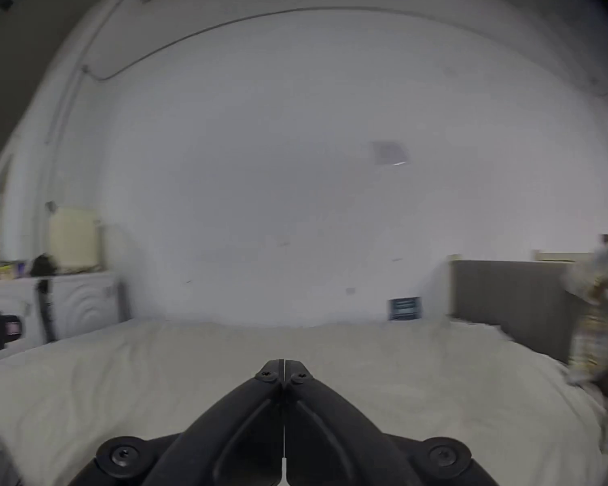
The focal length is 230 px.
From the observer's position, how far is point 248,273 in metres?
1.28

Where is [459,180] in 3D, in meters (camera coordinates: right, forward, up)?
(0.963, 1.196, 0.399)

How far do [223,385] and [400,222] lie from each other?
3.783 feet

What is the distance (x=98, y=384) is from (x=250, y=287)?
0.93m

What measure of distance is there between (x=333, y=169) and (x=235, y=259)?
2.550ft

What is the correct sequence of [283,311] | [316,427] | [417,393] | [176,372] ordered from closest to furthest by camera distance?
[316,427]
[417,393]
[176,372]
[283,311]

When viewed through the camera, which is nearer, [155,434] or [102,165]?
[155,434]

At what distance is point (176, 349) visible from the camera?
798mm

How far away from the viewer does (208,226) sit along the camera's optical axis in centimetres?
133.3

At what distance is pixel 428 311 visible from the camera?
3.780ft

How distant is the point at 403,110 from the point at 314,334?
1459 mm

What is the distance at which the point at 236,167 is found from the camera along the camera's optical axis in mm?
1347

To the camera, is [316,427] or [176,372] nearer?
[316,427]

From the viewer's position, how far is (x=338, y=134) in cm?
130.6

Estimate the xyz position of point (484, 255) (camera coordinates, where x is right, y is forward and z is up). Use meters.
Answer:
(1.107, 1.134, -0.050)

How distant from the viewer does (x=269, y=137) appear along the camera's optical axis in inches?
52.96

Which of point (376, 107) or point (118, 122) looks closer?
point (376, 107)

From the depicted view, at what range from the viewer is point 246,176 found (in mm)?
1335

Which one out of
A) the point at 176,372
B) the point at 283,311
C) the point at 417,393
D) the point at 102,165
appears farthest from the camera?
the point at 102,165

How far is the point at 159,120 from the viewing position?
145.7cm

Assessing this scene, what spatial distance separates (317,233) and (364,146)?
23.61 inches

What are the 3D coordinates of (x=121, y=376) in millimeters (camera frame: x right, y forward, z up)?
(-595, 501, -431)

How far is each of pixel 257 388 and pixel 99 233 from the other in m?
2.22
